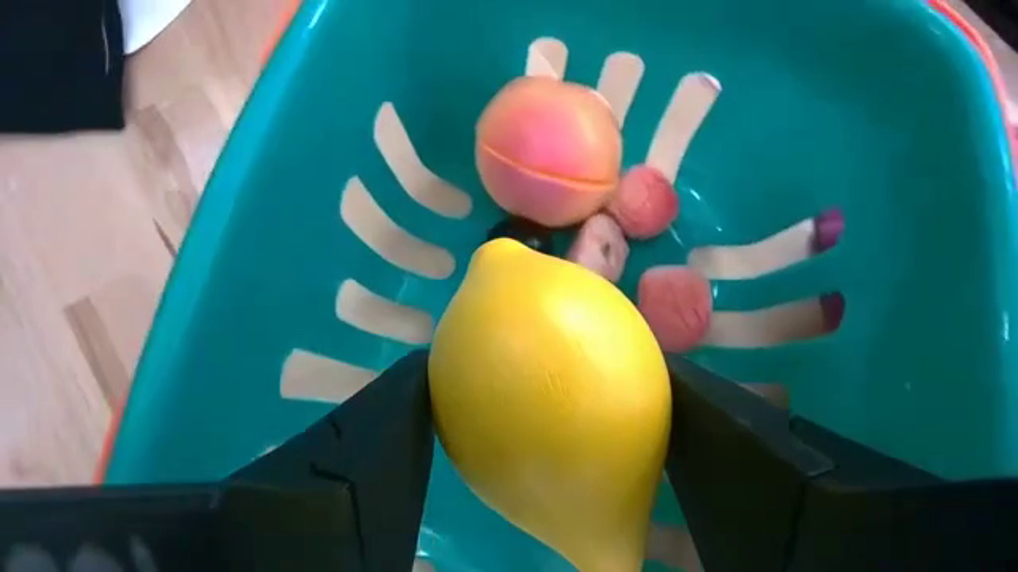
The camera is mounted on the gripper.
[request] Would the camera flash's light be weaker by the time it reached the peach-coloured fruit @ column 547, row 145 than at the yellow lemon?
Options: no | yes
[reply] yes
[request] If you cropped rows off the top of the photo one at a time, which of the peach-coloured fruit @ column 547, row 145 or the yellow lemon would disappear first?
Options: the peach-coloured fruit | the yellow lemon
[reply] the peach-coloured fruit
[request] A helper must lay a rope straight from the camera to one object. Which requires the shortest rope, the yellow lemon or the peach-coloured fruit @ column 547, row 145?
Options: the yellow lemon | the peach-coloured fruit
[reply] the yellow lemon
